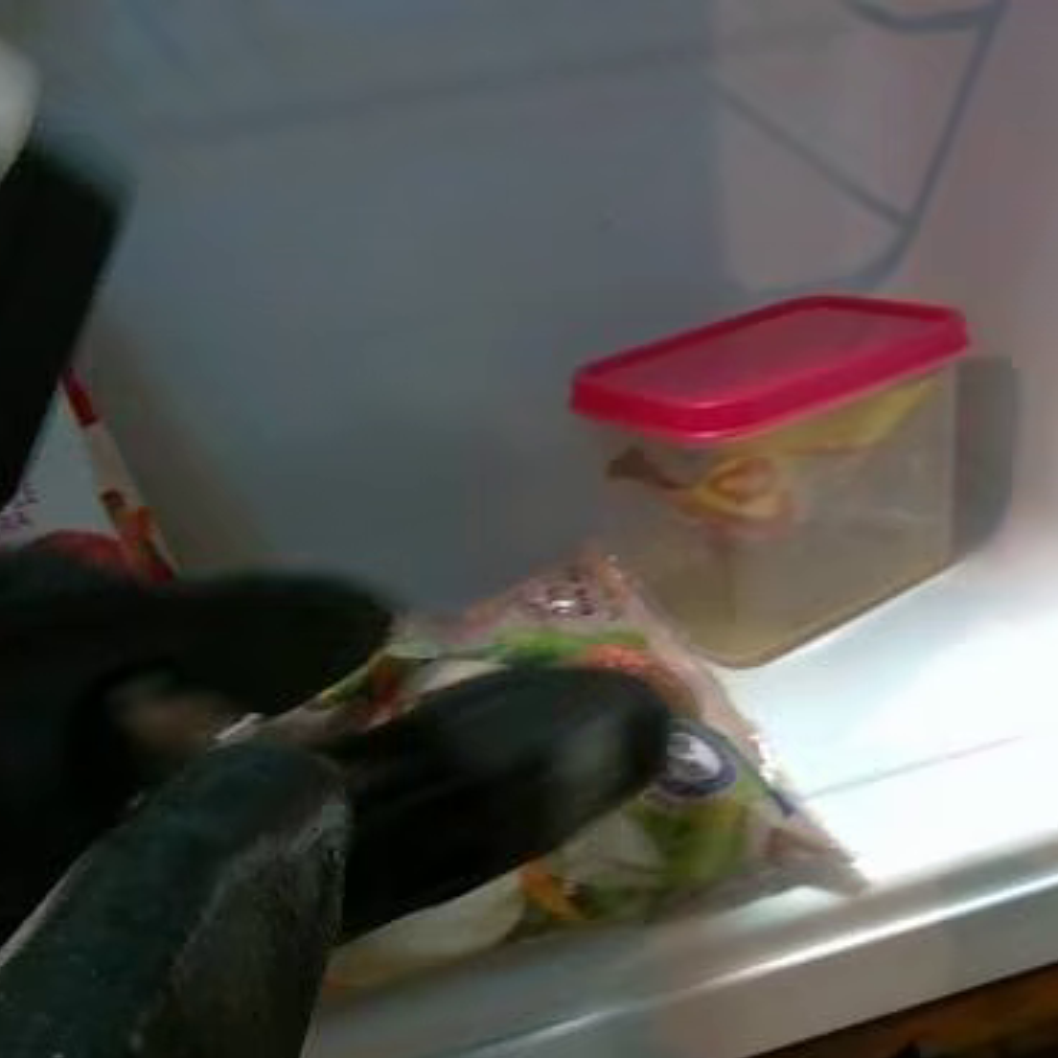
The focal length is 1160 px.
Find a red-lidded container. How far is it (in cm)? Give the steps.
Pixel: (780, 432)
Opposite edges: (614, 529), (953, 429)
Size in the image = √((953 - 614)² + (529 - 429)²) = 353 px
Physical size ≈ 9.8 cm
Depth = focal length × physical size / size in the image = 1160 × 9.8 / 353 = 32.2 cm
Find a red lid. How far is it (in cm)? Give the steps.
Pixel: (743, 375)
Opposite edges: (594, 418), (955, 312)
Size in the image = √((955 - 594)² + (418 - 312)²) = 376 px
Physical size ≈ 10.1 cm
Depth = focal length × physical size / size in the image = 1160 × 10.1 / 376 = 31.2 cm
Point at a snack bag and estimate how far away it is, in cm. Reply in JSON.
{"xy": [711, 840], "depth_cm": 22.9}
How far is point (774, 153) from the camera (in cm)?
34.8
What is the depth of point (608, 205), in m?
0.35
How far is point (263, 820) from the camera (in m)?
0.08
